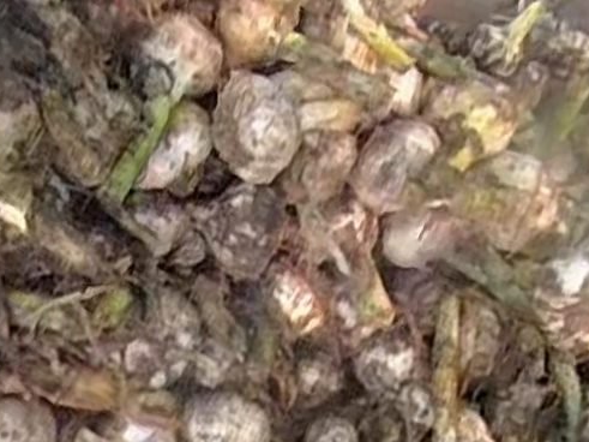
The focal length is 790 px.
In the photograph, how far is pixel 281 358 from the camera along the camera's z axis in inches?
17.73

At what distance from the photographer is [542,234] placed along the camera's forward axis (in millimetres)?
533

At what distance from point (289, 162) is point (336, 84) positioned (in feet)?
0.182

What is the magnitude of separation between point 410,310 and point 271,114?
0.203 metres

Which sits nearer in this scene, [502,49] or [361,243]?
[361,243]

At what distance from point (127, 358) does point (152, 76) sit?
0.495ft

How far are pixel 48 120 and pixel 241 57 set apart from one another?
0.154 metres

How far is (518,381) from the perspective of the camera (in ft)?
1.804

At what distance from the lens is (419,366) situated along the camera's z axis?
53.5 centimetres

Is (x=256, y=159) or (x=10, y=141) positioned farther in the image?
(x=256, y=159)

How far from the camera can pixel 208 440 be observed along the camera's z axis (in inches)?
17.48

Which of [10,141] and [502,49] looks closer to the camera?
[10,141]

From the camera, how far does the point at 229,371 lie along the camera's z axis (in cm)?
45.5

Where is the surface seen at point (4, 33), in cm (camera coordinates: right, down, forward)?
(-12.2, -7.9, 32.6)

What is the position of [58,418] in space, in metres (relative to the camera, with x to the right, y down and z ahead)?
(-0.124, 0.104, 0.409)

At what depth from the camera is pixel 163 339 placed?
1.393 feet

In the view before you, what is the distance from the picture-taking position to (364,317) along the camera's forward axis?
501 mm

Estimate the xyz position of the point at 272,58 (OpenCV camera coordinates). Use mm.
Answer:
(-12, -93, 451)

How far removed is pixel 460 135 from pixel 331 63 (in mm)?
109

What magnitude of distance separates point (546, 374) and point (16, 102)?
1.310ft

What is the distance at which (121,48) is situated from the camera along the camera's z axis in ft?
1.401

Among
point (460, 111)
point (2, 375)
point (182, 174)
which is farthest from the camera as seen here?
point (460, 111)

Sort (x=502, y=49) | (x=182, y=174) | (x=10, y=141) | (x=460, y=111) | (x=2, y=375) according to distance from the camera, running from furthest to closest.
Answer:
(x=502, y=49) > (x=460, y=111) > (x=182, y=174) > (x=2, y=375) > (x=10, y=141)
